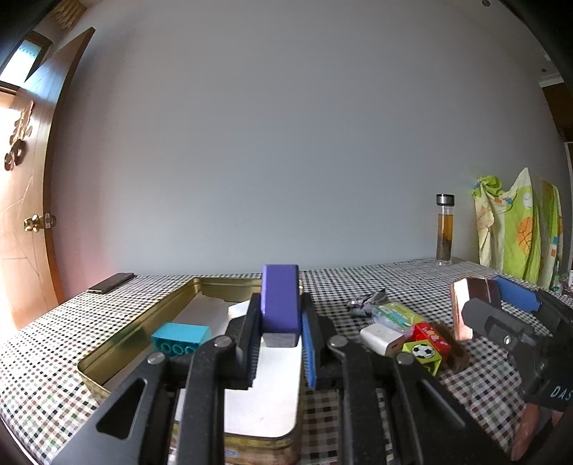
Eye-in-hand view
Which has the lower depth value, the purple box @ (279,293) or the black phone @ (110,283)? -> the purple box
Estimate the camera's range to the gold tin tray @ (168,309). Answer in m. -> about 0.279 metres
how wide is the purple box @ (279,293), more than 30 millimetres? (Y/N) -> N
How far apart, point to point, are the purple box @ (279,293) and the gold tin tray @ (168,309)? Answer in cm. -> about 24.7 centimetres
